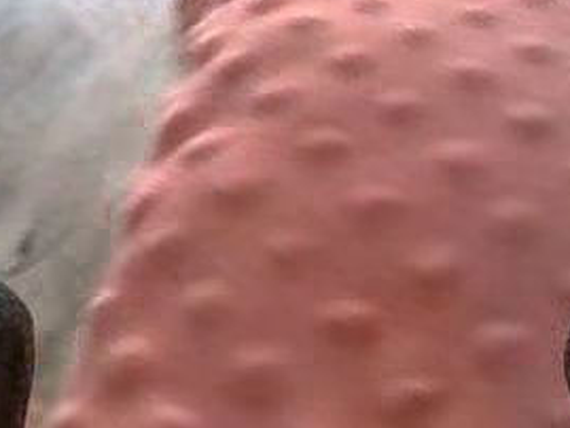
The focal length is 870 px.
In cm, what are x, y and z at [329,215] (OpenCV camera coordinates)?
(0.9, 0.0, 17.3)

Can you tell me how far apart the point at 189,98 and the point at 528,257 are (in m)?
0.095

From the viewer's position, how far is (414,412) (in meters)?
0.145

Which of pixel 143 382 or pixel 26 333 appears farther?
pixel 143 382

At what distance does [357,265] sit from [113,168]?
0.521 m

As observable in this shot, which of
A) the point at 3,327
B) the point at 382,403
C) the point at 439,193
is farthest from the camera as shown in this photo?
the point at 439,193

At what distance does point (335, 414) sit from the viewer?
147mm

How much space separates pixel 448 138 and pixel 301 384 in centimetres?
6.4

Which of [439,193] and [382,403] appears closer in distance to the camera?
[382,403]

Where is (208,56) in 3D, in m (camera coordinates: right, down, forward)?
(-0.020, -0.041, 0.225)

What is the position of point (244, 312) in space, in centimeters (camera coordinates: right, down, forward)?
(-0.8, 1.9, 16.2)

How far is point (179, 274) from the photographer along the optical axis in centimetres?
17.2

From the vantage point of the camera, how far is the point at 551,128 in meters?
0.183

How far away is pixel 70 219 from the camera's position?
628 millimetres

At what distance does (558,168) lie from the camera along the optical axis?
0.573ft

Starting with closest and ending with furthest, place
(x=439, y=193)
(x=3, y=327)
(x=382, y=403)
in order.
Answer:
1. (x=3, y=327)
2. (x=382, y=403)
3. (x=439, y=193)

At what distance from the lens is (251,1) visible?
0.761 ft

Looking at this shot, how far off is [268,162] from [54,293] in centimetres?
43.6

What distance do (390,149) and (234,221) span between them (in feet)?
0.119

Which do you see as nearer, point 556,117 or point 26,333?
point 26,333

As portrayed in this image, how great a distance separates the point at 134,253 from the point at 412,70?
7.5 centimetres

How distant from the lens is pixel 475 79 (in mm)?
195

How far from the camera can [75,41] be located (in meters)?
0.744
